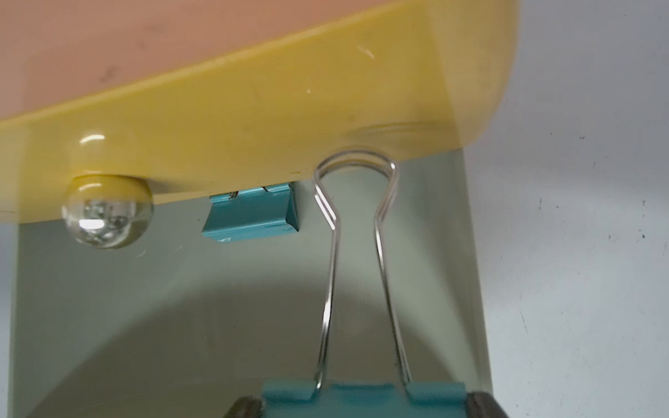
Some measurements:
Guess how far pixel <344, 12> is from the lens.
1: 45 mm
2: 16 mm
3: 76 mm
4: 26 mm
1
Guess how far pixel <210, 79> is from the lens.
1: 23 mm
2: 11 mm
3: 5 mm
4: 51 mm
4
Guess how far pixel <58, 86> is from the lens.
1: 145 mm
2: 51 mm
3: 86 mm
2
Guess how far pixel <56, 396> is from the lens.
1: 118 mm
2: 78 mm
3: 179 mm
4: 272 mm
3
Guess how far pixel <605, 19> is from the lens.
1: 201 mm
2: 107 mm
1
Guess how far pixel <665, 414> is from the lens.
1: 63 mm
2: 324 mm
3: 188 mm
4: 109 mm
3
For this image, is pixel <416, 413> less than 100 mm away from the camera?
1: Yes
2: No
1
